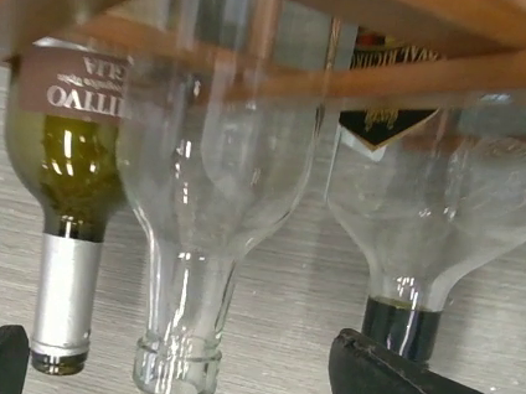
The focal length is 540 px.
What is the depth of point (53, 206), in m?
0.247
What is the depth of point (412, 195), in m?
0.190
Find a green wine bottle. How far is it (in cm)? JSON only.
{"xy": [65, 86], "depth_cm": 21.3}
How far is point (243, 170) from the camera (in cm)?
16.0
